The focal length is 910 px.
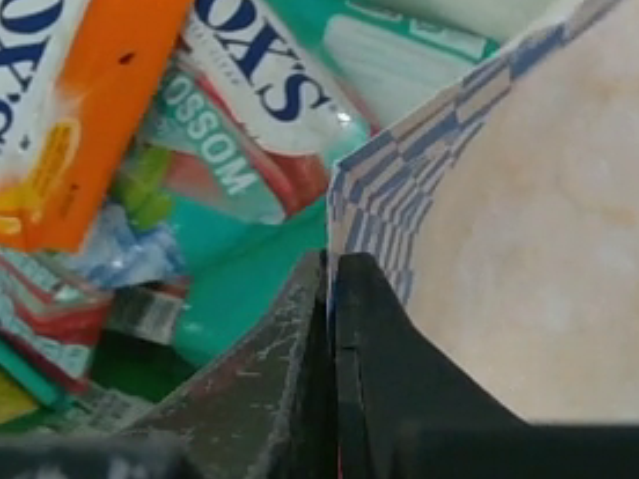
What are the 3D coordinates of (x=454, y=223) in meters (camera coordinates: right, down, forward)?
(0.059, -0.008, 0.397)

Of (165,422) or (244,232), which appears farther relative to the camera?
(244,232)

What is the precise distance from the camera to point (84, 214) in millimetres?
244

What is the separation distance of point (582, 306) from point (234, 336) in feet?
0.586

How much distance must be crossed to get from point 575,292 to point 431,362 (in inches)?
12.30

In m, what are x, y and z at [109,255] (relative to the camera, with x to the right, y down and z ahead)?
(-0.057, 0.004, 0.253)

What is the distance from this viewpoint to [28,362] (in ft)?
0.881

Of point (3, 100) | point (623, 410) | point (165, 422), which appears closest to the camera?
point (165, 422)

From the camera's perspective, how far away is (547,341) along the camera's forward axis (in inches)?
15.40

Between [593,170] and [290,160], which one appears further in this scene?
[593,170]

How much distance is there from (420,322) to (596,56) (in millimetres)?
145

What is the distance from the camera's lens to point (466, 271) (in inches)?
15.54

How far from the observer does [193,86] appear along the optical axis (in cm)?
26.7

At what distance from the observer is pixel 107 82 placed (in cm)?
26.0

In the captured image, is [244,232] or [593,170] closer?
[244,232]

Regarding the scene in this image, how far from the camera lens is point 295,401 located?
8.7 cm

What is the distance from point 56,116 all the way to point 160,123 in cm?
2.9

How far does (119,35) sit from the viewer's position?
266 mm

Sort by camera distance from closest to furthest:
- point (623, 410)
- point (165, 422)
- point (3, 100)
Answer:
point (165, 422), point (3, 100), point (623, 410)

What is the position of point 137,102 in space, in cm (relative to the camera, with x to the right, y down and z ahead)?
(-5.1, -3.9, 25.5)

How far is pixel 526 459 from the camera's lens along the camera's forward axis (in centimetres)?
3.4

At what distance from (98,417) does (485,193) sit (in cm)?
20.2

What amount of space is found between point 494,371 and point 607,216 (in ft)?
0.277
